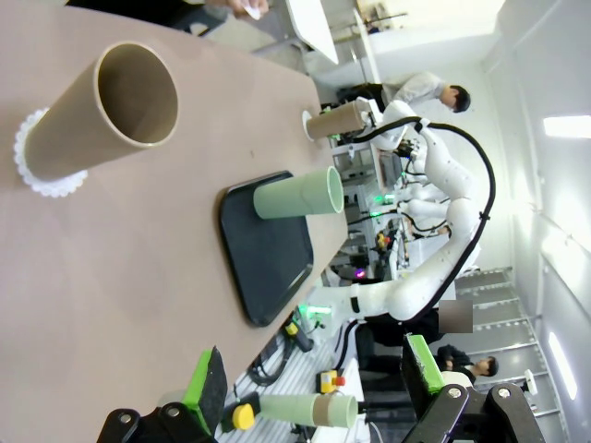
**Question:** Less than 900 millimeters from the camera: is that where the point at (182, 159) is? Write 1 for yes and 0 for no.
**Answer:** 1

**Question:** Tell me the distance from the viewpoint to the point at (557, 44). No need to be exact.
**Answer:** 215 centimeters

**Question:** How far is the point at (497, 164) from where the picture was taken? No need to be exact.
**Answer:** 434 centimeters

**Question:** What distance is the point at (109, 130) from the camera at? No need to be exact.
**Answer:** 19 centimeters

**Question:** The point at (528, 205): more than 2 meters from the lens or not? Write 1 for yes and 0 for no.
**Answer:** 1

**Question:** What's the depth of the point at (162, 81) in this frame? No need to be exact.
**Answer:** 25 centimeters

